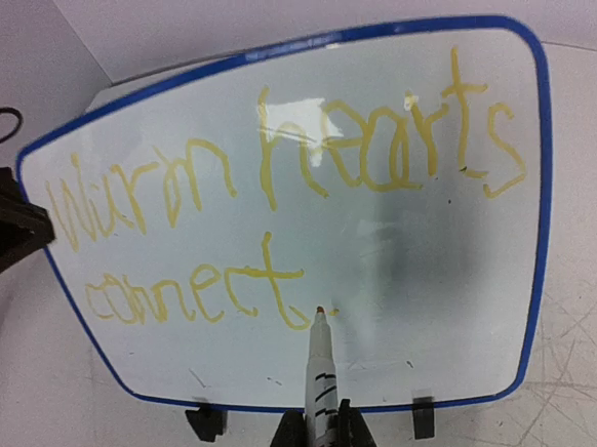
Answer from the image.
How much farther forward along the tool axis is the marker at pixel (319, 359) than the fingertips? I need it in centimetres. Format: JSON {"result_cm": 2}
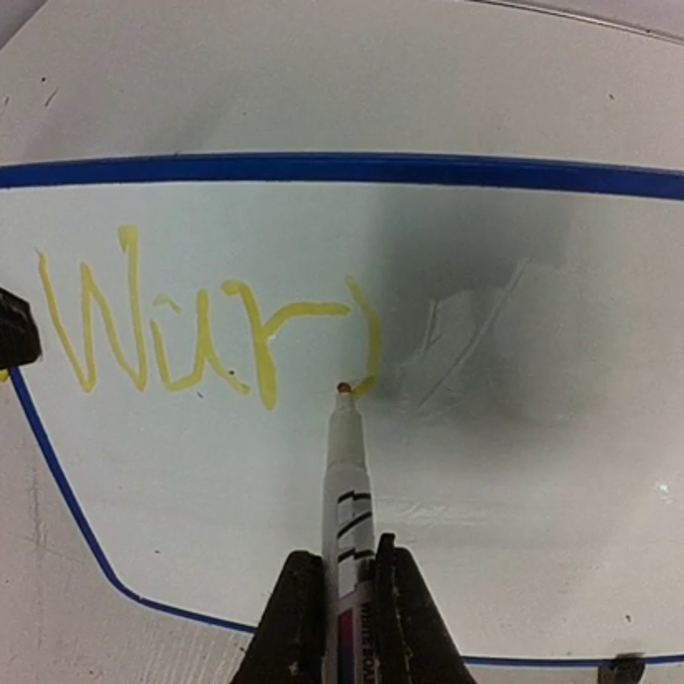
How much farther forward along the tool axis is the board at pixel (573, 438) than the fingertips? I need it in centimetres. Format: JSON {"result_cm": 5}
